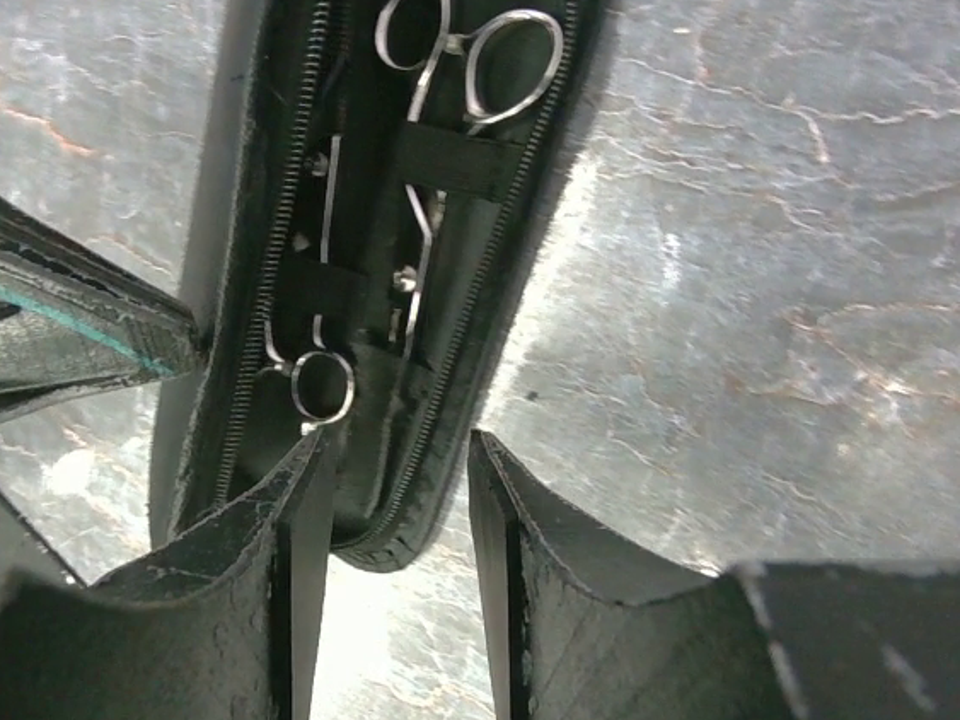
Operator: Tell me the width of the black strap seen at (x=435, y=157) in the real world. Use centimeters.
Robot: Something like 1.5 cm.
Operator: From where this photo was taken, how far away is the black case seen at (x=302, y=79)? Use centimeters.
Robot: Around 15.6 cm.
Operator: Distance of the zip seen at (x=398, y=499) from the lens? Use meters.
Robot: The zip seen at (x=398, y=499) sits about 0.208 m away.
